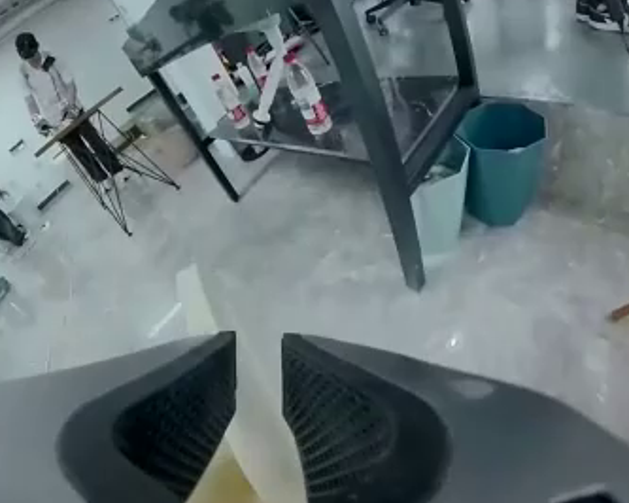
Input: Check if the point at column 352, row 199 is closer to camera than the point at column 208, row 218. Return a boolean.
Output: True
Input: If I'm looking through this camera, how far away is the point at column 323, row 320 in centimetres? Round it.
Output: 84
Input: Estimate how far from the lens the point at column 204, row 53 is. (Unit: centimetres) Round it.
Output: 136
Input: What distance separates the point at column 265, row 78 from the camera in centimetres? Round it.
Output: 112
Input: Need to know if the point at column 229, row 275 is further from the camera than the point at column 293, row 82. Return a boolean.
Output: True
Input: Checking: how far is the point at column 204, row 53 from the point at column 352, row 199 in centimetres? Round it.
Output: 128
Input: Quick check: how far is the point at column 208, row 218 from the point at column 323, row 320 in centimetres? Round it.
Output: 85
